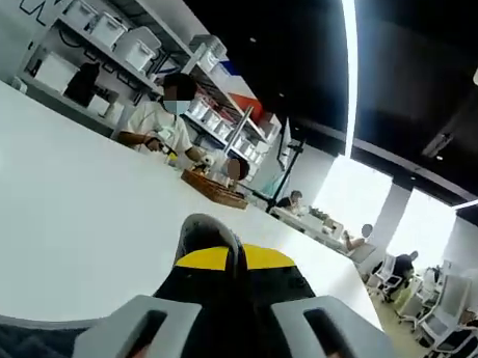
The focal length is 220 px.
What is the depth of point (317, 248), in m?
1.110
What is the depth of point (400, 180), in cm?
448.5
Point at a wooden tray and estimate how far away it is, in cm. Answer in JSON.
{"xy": [210, 189], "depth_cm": 98.8}
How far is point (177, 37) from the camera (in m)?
2.094
